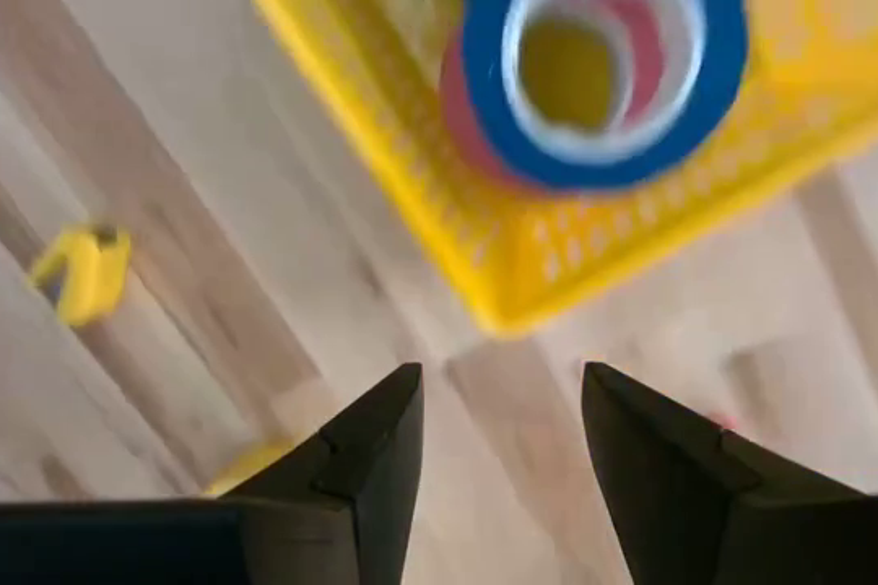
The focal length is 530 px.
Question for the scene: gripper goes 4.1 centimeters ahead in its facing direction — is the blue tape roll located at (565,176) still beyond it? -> Nope.
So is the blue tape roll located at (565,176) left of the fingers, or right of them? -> Going by the photo, right.
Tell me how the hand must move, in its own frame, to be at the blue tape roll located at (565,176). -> Go 1.4 centimeters right, 3.8 centimeters up and 2.8 centimeters forward.
